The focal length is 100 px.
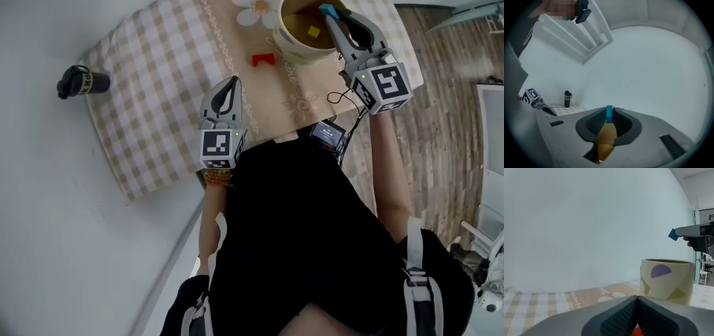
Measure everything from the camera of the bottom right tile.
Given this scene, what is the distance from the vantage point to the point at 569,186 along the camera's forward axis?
17.37 inches

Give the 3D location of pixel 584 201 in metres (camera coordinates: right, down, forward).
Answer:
(-0.140, -0.259, 0.487)

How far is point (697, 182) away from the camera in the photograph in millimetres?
1621

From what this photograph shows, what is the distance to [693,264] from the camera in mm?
189

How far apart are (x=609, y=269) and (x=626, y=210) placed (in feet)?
1.347

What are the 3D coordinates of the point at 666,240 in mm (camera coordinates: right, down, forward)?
(642, -125, 940)

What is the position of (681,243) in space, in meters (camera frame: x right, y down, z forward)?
(1.154, -0.131, 1.234)

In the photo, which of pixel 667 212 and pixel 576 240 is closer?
pixel 576 240

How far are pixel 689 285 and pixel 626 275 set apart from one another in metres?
0.471

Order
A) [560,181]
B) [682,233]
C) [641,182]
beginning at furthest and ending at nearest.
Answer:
[641,182]
[560,181]
[682,233]

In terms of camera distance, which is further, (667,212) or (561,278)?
(667,212)

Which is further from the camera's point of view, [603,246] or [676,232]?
[603,246]

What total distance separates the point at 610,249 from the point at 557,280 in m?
0.322

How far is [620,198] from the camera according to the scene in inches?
23.49

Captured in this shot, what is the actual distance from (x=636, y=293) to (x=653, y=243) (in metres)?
0.537

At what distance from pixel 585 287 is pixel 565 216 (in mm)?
367

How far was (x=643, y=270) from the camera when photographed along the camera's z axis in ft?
0.878

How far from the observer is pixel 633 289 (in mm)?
503

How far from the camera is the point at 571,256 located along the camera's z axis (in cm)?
47.5

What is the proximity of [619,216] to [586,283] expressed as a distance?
17.32 inches

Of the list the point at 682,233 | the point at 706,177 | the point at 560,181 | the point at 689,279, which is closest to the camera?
the point at 689,279

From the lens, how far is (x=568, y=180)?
1.416 feet

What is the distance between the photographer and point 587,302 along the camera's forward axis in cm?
37.4
